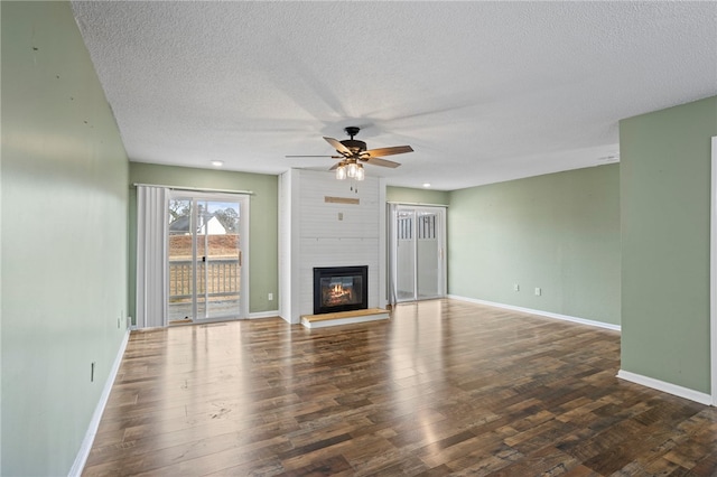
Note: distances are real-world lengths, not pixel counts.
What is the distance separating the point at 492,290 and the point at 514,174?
240 centimetres

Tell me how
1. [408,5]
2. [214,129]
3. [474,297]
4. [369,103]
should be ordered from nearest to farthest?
[408,5], [369,103], [214,129], [474,297]

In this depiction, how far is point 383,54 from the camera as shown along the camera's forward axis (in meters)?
2.30

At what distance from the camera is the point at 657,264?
3.29m

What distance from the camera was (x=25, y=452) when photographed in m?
1.30

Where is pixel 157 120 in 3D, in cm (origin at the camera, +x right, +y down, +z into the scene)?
(-196, -115, 355)

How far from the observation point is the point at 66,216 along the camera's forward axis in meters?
1.80

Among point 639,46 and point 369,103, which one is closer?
point 639,46

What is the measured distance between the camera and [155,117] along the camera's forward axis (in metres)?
3.46

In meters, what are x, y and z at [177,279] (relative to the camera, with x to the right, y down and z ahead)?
(-2.91, 0.66, 5.86)

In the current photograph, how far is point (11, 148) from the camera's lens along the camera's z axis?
1.18 metres

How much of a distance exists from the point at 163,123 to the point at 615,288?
20.8 feet

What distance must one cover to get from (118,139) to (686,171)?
5.40 m

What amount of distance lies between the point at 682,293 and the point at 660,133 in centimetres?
143

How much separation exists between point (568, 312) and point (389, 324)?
118 inches

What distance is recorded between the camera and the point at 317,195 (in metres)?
6.10

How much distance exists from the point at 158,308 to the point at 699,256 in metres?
6.37

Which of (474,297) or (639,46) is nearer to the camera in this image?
(639,46)

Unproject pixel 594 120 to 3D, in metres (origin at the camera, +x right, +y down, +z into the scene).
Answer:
(2.31, -1.16, 3.56)

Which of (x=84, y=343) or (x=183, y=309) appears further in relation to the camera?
(x=183, y=309)

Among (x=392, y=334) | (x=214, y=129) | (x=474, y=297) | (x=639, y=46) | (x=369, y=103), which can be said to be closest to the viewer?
(x=639, y=46)

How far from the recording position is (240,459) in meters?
2.20

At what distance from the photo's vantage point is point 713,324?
2.94 metres
